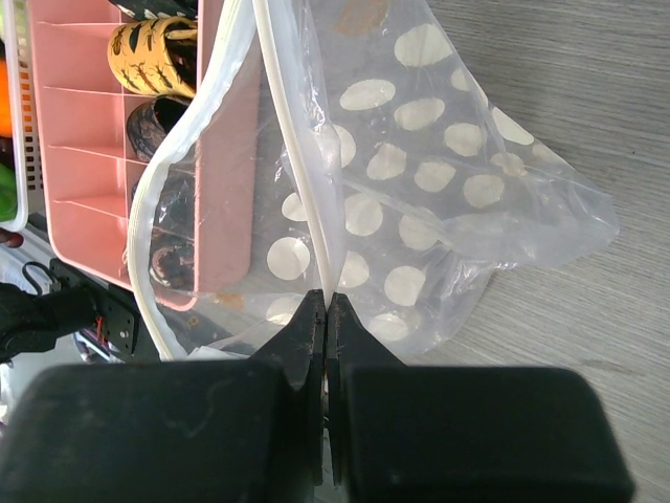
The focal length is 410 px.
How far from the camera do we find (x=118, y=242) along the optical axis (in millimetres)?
501

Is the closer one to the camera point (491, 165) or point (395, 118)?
point (491, 165)

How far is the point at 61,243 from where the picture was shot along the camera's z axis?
1.509ft

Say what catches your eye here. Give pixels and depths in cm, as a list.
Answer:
- white zipper strip [297,157]: 14.6 cm
- bag [450,178]: 32.0 cm

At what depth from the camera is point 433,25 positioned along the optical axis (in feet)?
0.975

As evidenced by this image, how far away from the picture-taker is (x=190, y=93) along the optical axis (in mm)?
318

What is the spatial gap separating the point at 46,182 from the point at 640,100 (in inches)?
20.98

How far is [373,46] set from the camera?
1.062 feet

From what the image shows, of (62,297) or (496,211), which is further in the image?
(62,297)

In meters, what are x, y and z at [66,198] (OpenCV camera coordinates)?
(-0.305, -0.059, 0.458)

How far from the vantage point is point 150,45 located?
30.3 centimetres

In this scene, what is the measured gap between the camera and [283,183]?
0.402 metres

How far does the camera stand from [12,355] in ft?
1.566

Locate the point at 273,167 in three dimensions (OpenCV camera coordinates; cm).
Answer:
(-6.1, -8.2, 40.1)

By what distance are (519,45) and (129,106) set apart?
0.332 metres

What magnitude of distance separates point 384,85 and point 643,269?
0.227 meters

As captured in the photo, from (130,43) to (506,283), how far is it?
34.2 cm

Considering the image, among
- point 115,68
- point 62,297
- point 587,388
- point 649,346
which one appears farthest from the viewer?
point 62,297
